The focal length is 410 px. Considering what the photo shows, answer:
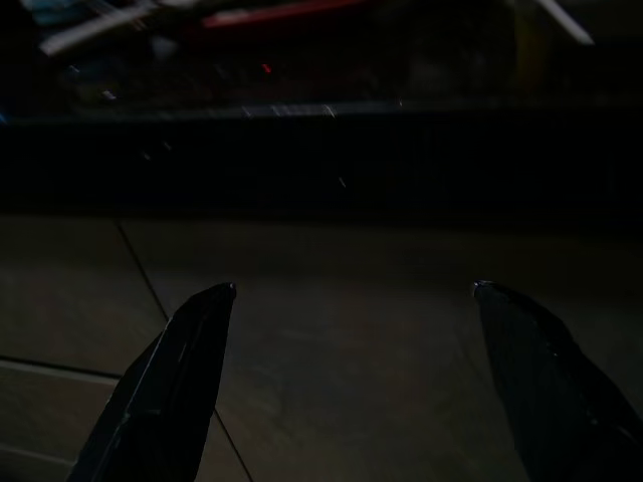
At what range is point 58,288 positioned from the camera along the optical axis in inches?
12.28

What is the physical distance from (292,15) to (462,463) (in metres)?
0.344

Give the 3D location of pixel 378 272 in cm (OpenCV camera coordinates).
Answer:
(3.0, 2.4, 21.9)

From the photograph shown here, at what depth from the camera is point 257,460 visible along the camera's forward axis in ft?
1.307

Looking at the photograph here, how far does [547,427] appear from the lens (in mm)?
75

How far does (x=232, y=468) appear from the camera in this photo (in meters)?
0.425

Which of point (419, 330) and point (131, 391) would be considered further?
point (419, 330)

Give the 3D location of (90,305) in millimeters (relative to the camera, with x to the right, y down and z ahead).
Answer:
(-182, 62, 315)

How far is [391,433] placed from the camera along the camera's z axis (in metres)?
0.313

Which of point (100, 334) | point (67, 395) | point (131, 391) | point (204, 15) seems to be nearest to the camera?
point (131, 391)

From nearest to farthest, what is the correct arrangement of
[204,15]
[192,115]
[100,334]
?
[192,115] < [204,15] < [100,334]

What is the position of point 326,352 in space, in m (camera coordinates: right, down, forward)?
(0.002, 0.084, 0.271)

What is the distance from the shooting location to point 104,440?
0.060 metres

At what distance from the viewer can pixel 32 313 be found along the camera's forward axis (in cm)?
34.4

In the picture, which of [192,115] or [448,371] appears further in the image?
[448,371]

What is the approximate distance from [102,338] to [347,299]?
0.759 feet

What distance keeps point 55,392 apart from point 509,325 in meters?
0.498

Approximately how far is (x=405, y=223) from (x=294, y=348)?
0.428 ft

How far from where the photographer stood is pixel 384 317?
23.9 centimetres

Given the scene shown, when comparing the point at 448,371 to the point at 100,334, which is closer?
the point at 448,371

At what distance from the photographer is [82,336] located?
34.7cm

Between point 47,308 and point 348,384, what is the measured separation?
0.837 ft

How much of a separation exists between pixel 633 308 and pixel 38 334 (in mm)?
446
